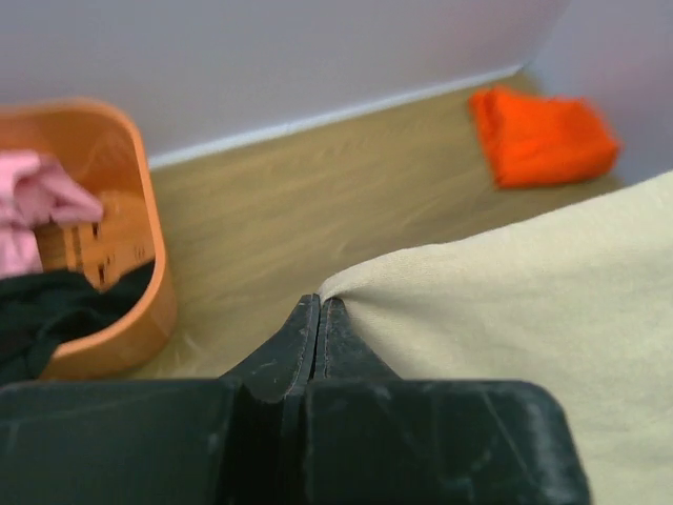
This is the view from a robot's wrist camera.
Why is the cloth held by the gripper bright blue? It's cream-colored, not blue.
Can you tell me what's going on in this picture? A dark gripper is holding up a cream-colored cloth above a wooden-looking surface, with a folded bright orange-red cloth near the wall and an orange basket of fabric on the left.
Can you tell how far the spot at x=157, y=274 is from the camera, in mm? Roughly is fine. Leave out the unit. 367
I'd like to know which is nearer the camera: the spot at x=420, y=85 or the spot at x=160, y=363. spot at x=160, y=363
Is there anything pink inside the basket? Yes, there is a pink piece of fabric in the basket.
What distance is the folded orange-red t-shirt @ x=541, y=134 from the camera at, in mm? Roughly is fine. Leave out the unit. 723
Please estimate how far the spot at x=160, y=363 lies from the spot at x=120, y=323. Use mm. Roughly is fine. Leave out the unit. 165
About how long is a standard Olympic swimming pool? An Olympic swimming pool is 50 meters long.
